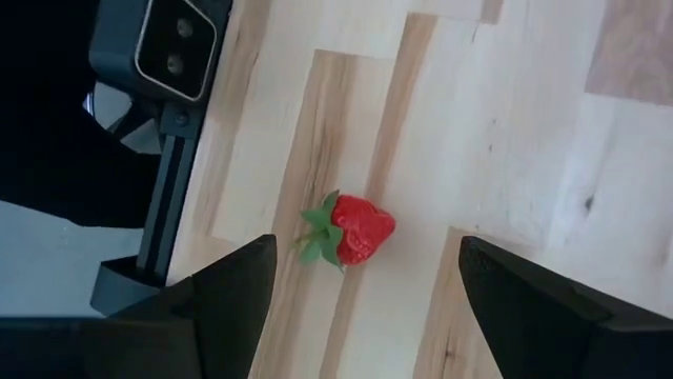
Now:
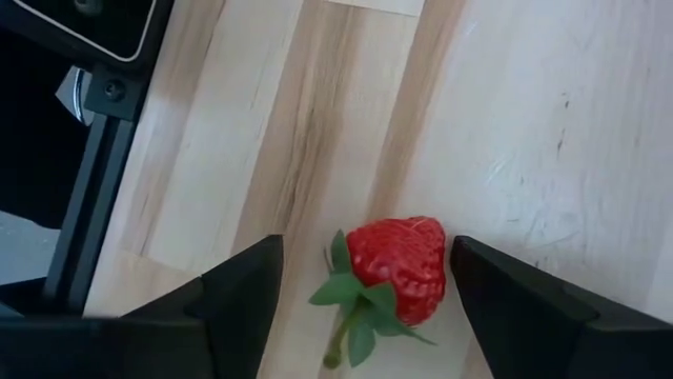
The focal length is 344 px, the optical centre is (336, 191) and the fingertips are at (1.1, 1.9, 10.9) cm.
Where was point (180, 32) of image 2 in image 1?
[226, 75]
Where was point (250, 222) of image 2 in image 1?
[284, 206]
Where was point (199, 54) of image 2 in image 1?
[241, 90]
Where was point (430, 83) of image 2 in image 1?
[404, 106]
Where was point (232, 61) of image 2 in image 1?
[265, 95]
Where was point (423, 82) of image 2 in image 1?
[399, 105]
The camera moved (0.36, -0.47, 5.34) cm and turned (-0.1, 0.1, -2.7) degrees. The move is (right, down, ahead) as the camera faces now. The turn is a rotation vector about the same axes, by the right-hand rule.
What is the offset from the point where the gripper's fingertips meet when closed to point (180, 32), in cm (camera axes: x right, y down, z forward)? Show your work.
Same point in image 1: (226, 75)
Lens distortion: small
Corrected for the turn = (226, 75) rotated by (0.1, -0.1, 2.7) degrees = (231, 69)
Parallax in x = 231 - 180 = 51 px
Pixels from centre = 231 - 336 = -105 px
Depth = (focal length * move right - pixels from centre * move ahead) / parallax = (344 * 0.36 - (-105) * 5.34) / 51 = (123.84 - (-560.7)) / 51 = 684.54 / 51 = 13.4 cm
Right of the camera = (x - centre x) * depth / focal length = (180 - 336) * 13.4 / 344 = -6.1 cm
Down from the camera = (y - centre y) * depth / focal length = (32 - 191) * 13.4 / 344 = -6.2 cm
From the fingertips = (right, down, depth) - fingertips = (-6.1, -6.2, 13.4) - (1.1, 1.9, 10.9) = (-7.2, -8.1, 2.5) cm
Between the fingers? no
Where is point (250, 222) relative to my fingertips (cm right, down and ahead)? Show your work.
Same point in image 1: (284, 206)
Lens distortion: small
Corrected for the turn = (284, 206) rotated by (0.1, -0.1, 2.7) degrees = (283, 203)
Parallax in x = 283 - 250 = 33 px
Pixels from centre = 283 - 336 = -53 px
Depth = (focal length * move right - pixels from centre * move ahead) / parallax = (344 * 0.36 - (-53) * 5.34) / 33 = (123.84 - (-283.02)) / 33 = 406.86 / 33 = 12.3 cm
Right of the camera = (x - centre x) * depth / focal length = (250 - 336) * 12.3 / 344 = -3.1 cm
Down from the camera = (y - centre y) * depth / focal length = (222 - 191) * 12.3 / 344 = 1.1 cm
From the fingertips = (right, down, depth) - fingertips = (-3.1, 1.1, 12.3) - (1.1, 1.9, 10.9) = (-4.2, -0.8, 1.4) cm
Between the fingers? no
